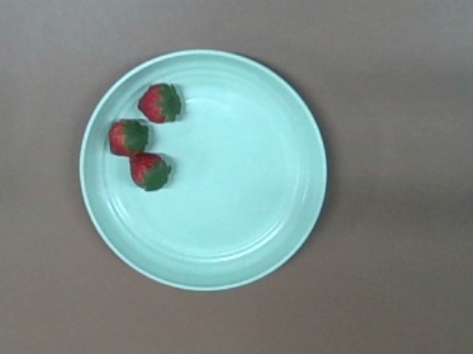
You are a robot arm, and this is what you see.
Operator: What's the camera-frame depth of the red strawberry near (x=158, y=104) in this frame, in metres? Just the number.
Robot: 0.452
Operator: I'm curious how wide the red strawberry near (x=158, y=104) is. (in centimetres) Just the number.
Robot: 3.2
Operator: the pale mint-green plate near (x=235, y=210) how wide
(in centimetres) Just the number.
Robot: 19.9
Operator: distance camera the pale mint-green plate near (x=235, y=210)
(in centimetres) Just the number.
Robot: 49.3
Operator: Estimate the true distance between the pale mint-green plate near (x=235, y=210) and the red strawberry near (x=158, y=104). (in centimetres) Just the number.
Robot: 11.2
